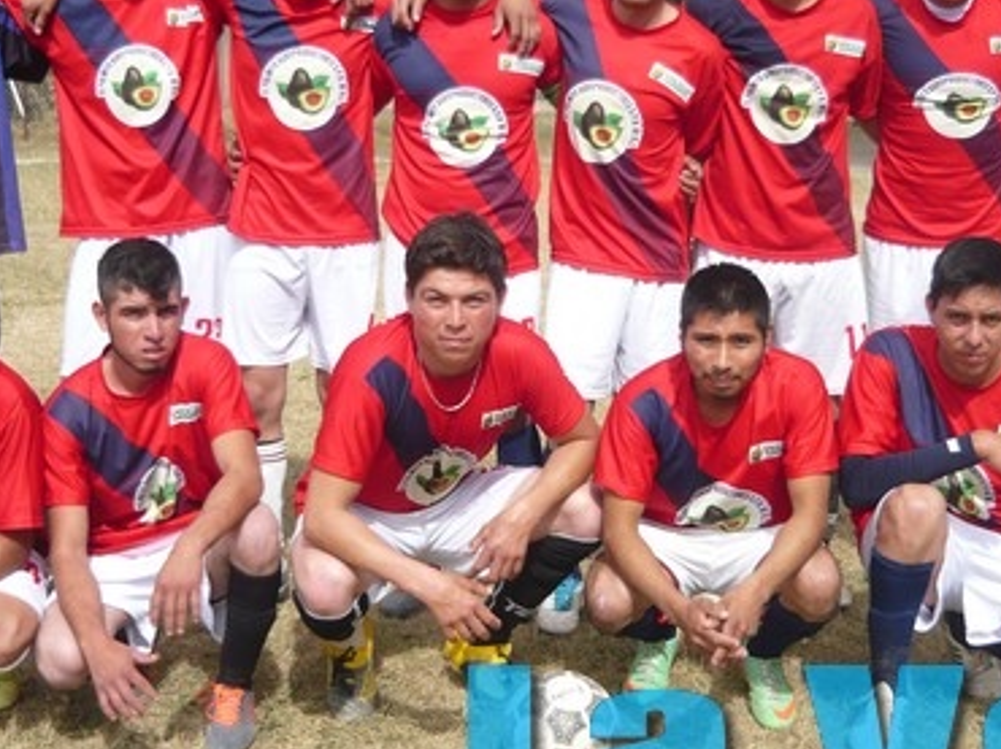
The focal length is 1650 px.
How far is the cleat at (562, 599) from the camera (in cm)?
407.9
